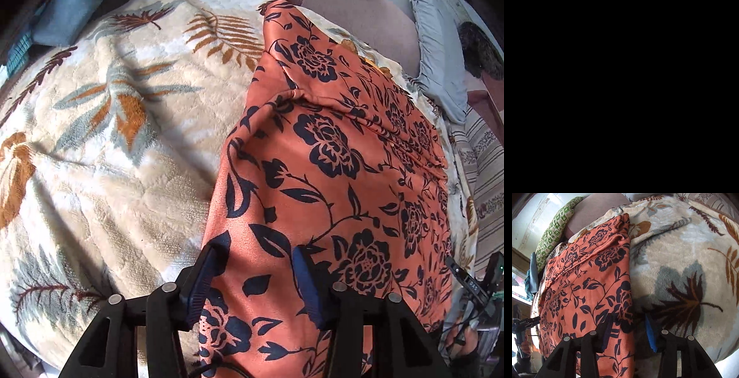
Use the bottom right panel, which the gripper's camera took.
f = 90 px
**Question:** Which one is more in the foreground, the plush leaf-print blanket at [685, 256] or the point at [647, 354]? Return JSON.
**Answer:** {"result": "point at [647, 354]"}

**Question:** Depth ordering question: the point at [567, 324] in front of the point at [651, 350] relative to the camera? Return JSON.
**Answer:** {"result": false}

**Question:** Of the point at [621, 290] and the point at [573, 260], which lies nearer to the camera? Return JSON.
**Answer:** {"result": "point at [621, 290]"}

